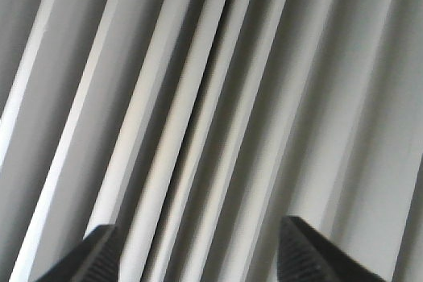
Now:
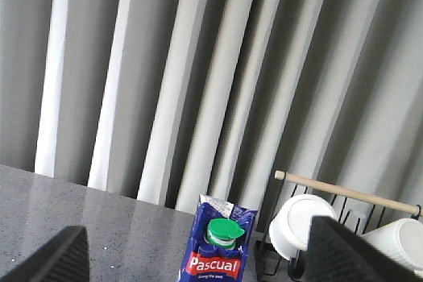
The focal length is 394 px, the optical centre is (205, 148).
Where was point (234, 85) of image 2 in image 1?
[163, 214]
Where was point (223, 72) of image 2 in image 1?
[154, 202]
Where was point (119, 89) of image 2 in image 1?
[50, 212]
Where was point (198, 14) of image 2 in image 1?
[135, 149]
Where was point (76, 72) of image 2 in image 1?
[8, 193]
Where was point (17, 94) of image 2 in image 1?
out of view
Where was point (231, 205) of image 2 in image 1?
out of view
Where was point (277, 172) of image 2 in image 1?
out of view
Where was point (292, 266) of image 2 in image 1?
out of view
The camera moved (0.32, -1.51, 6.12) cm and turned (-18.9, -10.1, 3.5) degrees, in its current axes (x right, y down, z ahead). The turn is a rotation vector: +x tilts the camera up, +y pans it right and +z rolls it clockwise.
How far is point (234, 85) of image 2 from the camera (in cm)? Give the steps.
Match in image 1: (163, 214)
Lens distortion: small
With the camera's turn undone = (163, 214) rotated by (18.9, 10.1, -3.5) degrees = (233, 83)
Parallax in y = 83 - 85 = -2 px, too small to triangulate
Depth by eye ~ 77.1 cm
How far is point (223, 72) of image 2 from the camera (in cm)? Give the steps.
Match in image 1: (154, 202)
Lens distortion: small
With the camera's turn undone = (154, 202) rotated by (18.9, 10.1, -3.5) degrees = (224, 71)
Parallax in x = 224 - 223 = 1 px, too small to triangulate
Depth by eye ~ 74.7 cm
